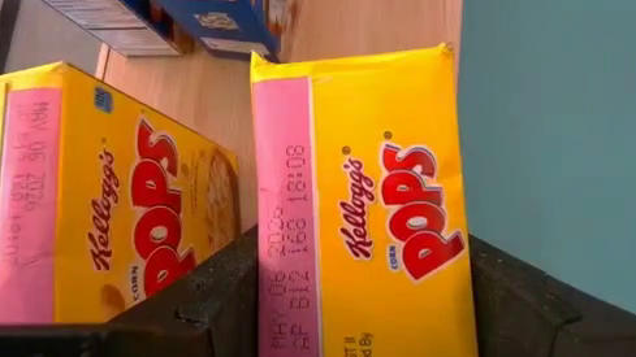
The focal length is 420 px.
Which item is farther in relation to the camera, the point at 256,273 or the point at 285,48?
the point at 285,48

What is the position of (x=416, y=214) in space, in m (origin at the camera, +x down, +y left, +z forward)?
(0.007, -0.018, 0.079)

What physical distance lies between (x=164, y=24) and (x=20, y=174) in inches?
5.21

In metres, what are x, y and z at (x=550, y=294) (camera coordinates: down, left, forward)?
(0.018, -0.037, 0.067)

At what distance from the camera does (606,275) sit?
0.221 meters

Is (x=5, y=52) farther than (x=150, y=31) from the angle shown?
Yes

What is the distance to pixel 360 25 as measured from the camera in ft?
0.711

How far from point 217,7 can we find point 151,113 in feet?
0.185

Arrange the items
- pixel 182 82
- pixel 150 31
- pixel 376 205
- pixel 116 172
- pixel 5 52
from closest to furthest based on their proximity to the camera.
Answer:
pixel 376 205 → pixel 116 172 → pixel 150 31 → pixel 182 82 → pixel 5 52

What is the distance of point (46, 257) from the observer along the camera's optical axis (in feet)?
0.306

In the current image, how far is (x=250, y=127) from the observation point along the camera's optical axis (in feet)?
0.718

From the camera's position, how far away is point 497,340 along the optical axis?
73 millimetres

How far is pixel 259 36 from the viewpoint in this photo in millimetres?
186

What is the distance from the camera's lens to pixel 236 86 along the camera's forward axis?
0.732 ft

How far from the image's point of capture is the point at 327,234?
0.260 feet

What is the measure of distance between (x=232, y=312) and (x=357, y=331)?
0.95 inches

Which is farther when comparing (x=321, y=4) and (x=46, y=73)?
(x=321, y=4)

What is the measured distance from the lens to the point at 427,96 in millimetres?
81

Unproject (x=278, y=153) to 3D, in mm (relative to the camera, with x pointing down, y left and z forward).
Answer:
(-5, 8, 81)

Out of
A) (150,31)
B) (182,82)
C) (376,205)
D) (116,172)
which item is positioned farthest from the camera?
(182,82)

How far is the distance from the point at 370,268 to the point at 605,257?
204 mm

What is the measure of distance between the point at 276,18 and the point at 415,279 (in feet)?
0.489

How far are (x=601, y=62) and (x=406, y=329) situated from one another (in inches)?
9.23
